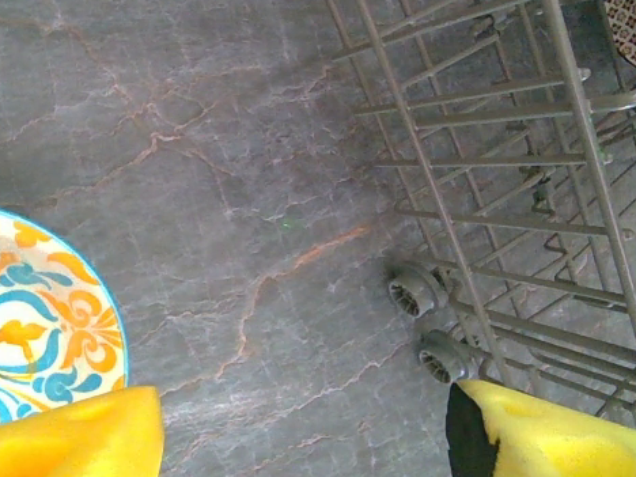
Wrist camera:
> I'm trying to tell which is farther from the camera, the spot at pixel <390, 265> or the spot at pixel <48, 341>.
spot at pixel <390, 265>
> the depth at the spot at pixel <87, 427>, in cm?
7.5
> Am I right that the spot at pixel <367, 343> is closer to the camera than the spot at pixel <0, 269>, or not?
no
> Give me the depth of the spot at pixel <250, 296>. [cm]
29.3
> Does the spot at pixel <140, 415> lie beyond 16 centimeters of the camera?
no
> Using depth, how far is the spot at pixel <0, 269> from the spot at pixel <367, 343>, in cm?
21.0
